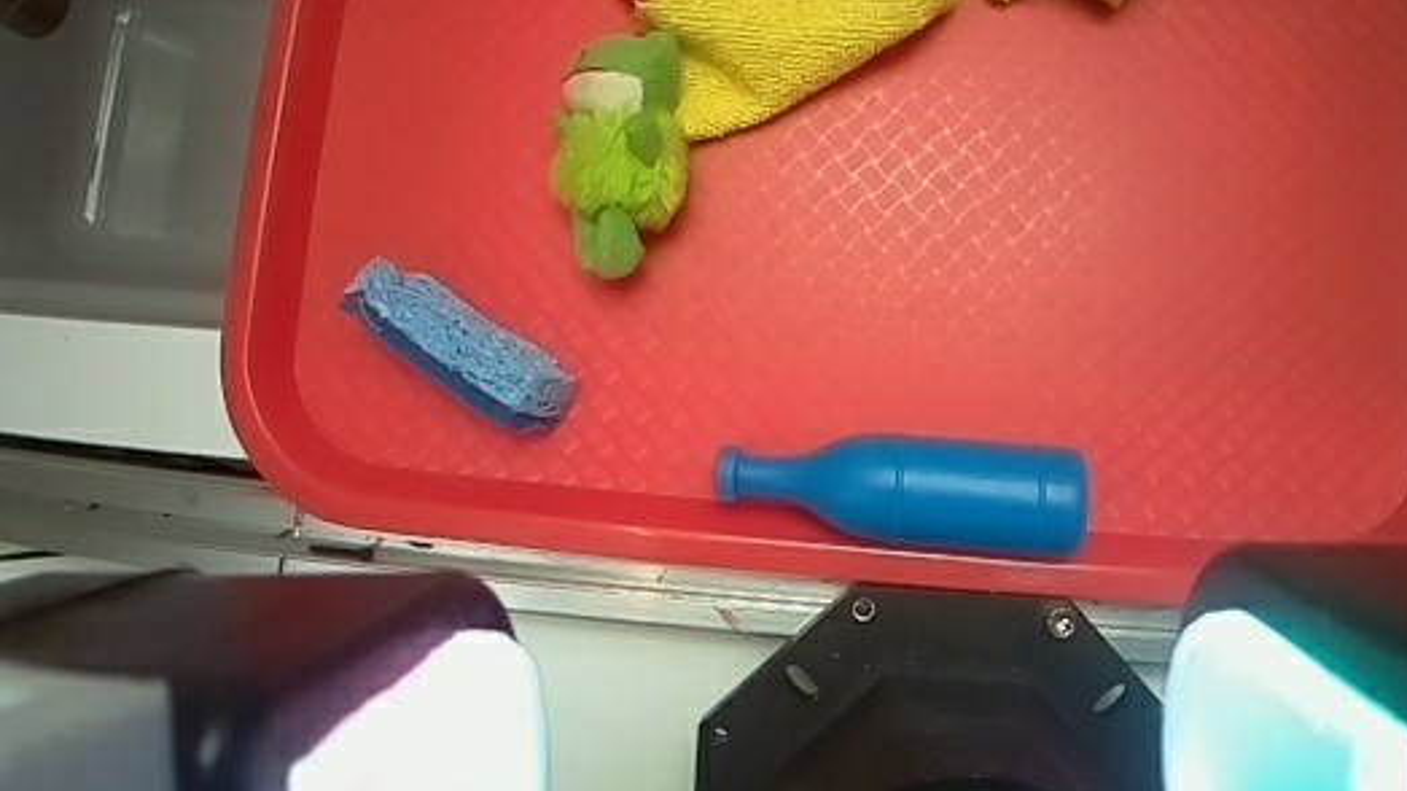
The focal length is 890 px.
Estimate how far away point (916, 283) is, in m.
0.295
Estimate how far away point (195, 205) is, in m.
0.314
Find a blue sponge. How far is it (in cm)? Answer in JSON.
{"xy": [458, 343], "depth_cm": 27.9}
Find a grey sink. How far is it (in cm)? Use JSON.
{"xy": [122, 98], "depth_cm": 31.9}
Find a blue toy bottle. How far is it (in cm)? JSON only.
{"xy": [916, 491], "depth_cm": 26.2}
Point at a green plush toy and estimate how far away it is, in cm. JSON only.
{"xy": [620, 152], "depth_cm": 27.2}
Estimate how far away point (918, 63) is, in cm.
30.2
